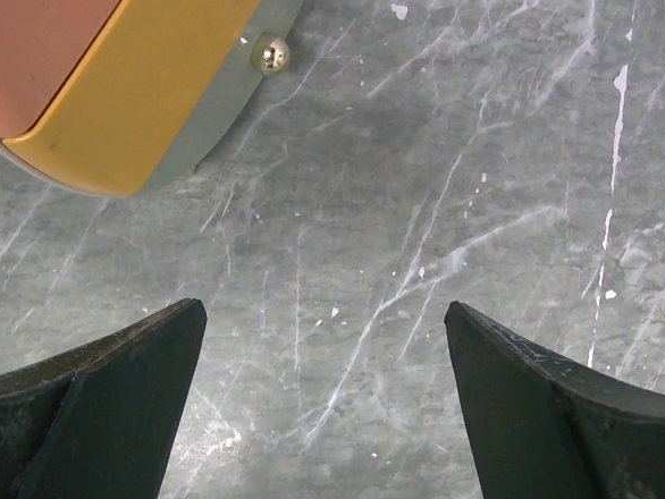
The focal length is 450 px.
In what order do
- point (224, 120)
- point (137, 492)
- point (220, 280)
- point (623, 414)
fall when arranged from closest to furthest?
point (623, 414), point (137, 492), point (224, 120), point (220, 280)

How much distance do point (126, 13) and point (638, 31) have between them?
0.373 meters

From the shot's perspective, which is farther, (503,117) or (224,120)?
(503,117)

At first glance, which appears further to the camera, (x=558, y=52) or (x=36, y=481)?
(x=558, y=52)

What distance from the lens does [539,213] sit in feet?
1.056

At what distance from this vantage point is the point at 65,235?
0.968 feet

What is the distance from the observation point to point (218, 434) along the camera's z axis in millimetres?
295

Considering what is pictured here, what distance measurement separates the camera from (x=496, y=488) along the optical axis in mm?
110

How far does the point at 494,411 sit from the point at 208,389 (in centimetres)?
22.8

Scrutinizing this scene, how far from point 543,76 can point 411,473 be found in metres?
0.304

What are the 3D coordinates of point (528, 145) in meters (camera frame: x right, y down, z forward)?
(0.144, -0.077, 0.324)

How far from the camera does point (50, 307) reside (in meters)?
0.292

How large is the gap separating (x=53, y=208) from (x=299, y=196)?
0.162 metres

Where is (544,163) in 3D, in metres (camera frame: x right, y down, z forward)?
(0.156, -0.063, 0.325)

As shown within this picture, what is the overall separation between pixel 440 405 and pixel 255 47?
25.8 cm

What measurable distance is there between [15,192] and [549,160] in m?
0.372

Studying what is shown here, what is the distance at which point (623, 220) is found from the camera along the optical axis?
327 mm

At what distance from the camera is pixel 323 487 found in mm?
298

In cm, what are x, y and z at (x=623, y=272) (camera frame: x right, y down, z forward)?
(21.7, 1.7, 32.4)

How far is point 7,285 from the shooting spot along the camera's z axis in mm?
290

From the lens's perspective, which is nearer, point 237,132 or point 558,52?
point 237,132

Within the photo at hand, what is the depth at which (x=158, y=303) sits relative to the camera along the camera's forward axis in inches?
11.69

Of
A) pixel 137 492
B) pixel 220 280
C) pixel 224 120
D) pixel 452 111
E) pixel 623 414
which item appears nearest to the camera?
pixel 623 414
